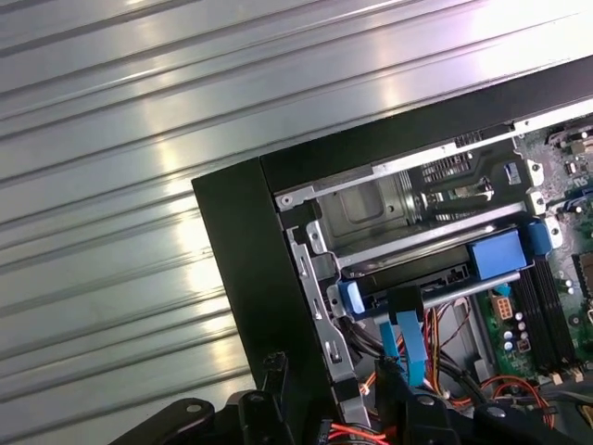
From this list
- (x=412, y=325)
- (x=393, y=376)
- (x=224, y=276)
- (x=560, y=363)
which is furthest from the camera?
(x=560, y=363)

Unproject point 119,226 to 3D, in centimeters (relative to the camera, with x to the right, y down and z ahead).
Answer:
(-17.3, 0.0, 35.6)

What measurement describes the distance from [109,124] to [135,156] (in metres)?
0.04

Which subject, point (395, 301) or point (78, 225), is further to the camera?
point (78, 225)

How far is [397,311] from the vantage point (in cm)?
14.9

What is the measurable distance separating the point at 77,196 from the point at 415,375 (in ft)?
1.12

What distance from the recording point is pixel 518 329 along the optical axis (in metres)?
0.34

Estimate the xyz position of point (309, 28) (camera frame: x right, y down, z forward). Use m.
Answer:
(0.013, -0.194, 0.355)

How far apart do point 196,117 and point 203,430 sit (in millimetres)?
313

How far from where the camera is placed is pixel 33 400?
0.35 metres

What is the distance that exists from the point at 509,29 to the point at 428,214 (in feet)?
0.67

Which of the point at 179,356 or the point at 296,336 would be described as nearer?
the point at 296,336

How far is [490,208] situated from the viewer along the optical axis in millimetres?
208

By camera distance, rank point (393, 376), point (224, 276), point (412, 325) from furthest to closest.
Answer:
point (224, 276), point (412, 325), point (393, 376)

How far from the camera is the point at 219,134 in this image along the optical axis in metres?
0.36

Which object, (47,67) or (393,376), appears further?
(47,67)

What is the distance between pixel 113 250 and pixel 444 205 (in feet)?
1.02

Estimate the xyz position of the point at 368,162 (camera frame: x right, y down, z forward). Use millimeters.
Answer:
(35, -32, 180)

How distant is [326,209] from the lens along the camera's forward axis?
35.4 centimetres

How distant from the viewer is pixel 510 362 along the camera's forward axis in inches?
13.55

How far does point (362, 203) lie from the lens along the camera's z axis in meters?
0.35

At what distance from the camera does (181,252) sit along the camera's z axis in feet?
1.17

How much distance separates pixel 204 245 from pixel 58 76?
21.6 cm
